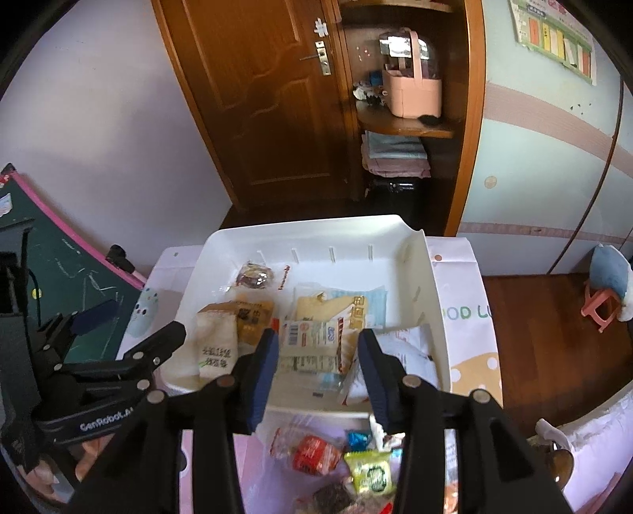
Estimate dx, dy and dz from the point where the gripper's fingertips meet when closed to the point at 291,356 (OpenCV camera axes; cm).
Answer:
(-3.1, 5.8, 13.3)

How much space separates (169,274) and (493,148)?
36.65 inches

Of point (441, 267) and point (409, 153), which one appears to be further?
point (409, 153)

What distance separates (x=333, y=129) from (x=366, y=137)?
0.777 ft

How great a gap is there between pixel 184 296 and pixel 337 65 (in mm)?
1175

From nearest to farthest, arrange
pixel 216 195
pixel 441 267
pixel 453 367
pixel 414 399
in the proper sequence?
pixel 414 399, pixel 453 367, pixel 441 267, pixel 216 195

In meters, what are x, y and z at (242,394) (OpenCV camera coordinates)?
(-0.026, 0.042, 0.072)

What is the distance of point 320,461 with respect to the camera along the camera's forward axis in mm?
197

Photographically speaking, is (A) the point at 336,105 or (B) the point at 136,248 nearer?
(B) the point at 136,248

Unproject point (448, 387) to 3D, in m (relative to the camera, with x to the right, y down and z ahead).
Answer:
(0.114, 0.100, 0.172)

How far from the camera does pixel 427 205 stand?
0.965m

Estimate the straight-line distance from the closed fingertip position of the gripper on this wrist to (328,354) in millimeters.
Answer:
143

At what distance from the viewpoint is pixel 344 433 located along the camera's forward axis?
0.771 ft

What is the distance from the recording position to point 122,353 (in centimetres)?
34.8

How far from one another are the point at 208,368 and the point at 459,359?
0.326 m

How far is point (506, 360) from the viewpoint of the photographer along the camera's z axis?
76.1 cm

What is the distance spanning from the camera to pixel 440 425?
5.3 centimetres

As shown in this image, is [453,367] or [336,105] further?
[336,105]

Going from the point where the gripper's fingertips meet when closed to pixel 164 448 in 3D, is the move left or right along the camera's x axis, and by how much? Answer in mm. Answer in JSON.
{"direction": "left", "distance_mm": 43}

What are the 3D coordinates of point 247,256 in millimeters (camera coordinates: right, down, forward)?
(-117, -27, 391)

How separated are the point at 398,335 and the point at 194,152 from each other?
1439 millimetres

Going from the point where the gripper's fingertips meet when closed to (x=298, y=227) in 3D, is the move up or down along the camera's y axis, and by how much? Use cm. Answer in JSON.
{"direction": "up", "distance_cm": 9.9}

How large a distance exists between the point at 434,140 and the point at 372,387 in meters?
0.953

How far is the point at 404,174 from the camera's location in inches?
35.14

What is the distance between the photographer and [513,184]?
1.925 feet

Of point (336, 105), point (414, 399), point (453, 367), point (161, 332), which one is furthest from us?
point (336, 105)

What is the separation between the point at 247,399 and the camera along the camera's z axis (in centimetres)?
7.1
